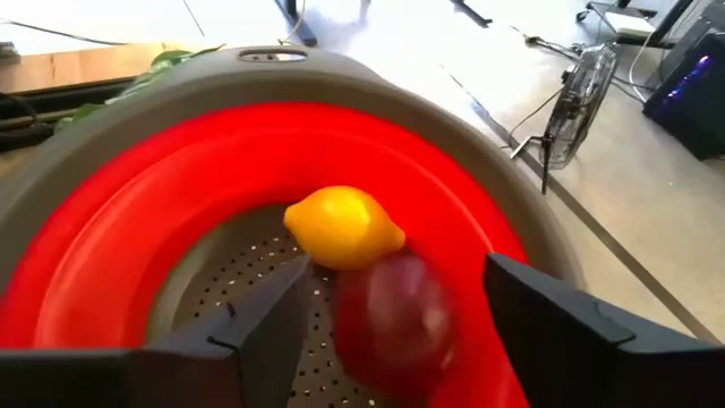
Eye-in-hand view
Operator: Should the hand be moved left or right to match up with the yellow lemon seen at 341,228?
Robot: left
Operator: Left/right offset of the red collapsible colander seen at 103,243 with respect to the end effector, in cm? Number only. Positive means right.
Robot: -11.4
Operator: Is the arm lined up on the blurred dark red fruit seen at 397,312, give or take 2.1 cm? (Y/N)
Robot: N
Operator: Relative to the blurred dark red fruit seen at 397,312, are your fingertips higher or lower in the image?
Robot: higher
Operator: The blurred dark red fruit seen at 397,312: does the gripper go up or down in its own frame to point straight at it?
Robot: down
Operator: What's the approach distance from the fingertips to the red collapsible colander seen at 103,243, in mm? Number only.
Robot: 32
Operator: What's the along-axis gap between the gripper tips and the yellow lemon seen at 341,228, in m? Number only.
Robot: 0.063
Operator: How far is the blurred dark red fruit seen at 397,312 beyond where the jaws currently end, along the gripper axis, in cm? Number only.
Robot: 4.1
